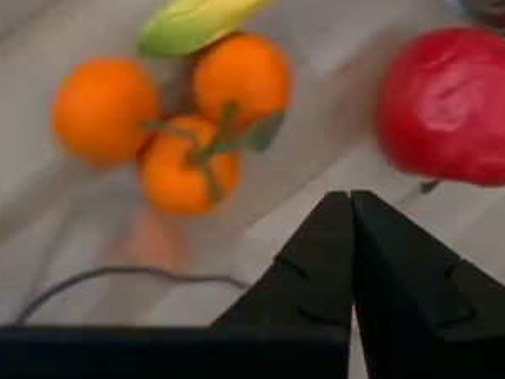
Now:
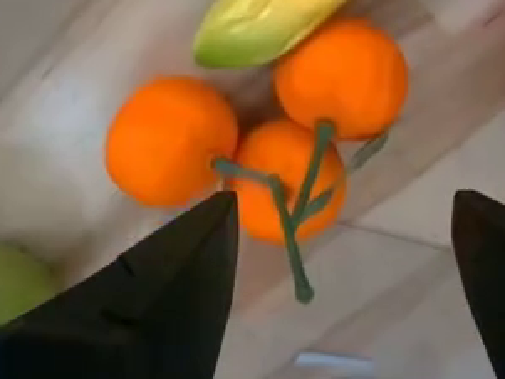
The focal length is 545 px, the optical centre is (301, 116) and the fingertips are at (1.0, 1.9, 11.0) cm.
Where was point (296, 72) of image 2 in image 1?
[213, 64]
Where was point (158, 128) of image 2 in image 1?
[105, 85]
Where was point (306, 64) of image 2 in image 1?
[221, 58]
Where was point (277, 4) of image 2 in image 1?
[207, 5]
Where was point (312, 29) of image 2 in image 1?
[228, 32]
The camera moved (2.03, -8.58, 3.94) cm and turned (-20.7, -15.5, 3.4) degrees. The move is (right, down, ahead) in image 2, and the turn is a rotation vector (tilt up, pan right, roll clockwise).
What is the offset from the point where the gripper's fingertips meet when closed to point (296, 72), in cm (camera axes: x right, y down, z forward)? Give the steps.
Same point in image 1: (213, 64)
Lens distortion: small
Without the rotation = (213, 64) rotated by (20.7, 15.5, -3.4) degrees = (352, -150)
Disparity in y = -150 - 72 = -222 px
Pixels from centre = -150 - 116 = -266 px
Depth = (focal length * move down - pixels from centre * move ahead) / disparity = (545 * (-8.58) - (-266) * 3.94) / (-222) = (-4676.1 - (-1048.04)) / (-222) = -3628.06 / (-222) = 16.3 cm
Right of the camera = (x - centre x) * depth / focal length = (296 - 301) * 16.3 / 545 = -0.1 cm
Down from the camera = (y - centre y) * depth / focal length = (72 - 116) * 16.3 / 545 = -1.3 cm
From the fingertips = (right, down, depth) - fingertips = (-0.1, -1.3, 16.3) - (1.0, 1.9, 11.0) = (-1.1, -3.2, 5.3) cm
Is that point where the fingertips would close? no
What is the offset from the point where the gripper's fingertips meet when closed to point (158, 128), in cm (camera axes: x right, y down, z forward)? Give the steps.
Same point in image 1: (105, 85)
Lens distortion: small
Without the rotation = (105, 85) rotated by (20.7, 15.5, -3.4) degrees = (245, -111)
Disparity in y = -111 - 128 = -239 px
Pixels from centre = -111 - 116 = -227 px
Depth = (focal length * move down - pixels from centre * move ahead) / disparity = (545 * (-8.58) - (-227) * 3.94) / (-239) = (-4676.1 - (-894.38)) / (-239) = -3781.72 / (-239) = 15.8 cm
Right of the camera = (x - centre x) * depth / focal length = (158 - 301) * 15.8 / 545 = -4.1 cm
Down from the camera = (y - centre y) * depth / focal length = (128 - 116) * 15.8 / 545 = 0.3 cm
From the fingertips = (right, down, depth) - fingertips = (-4.1, 0.3, 15.8) - (1.0, 1.9, 11.0) = (-5.1, -1.6, 4.8) cm
Is that point where the fingertips would close? no
